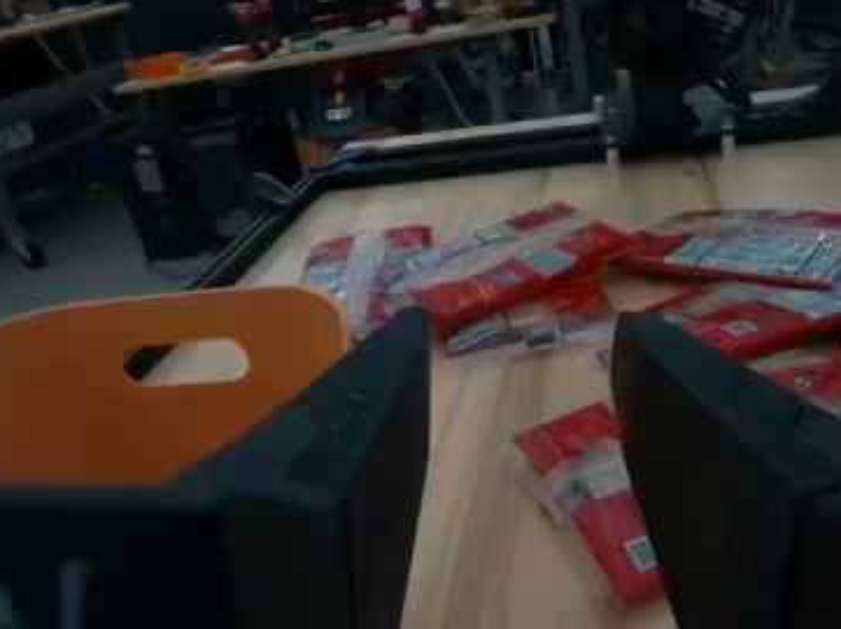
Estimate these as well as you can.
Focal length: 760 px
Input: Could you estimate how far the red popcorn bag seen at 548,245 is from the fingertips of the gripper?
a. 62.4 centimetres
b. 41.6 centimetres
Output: b
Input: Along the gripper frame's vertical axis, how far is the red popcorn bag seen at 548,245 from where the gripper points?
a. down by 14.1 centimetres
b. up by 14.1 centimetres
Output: a
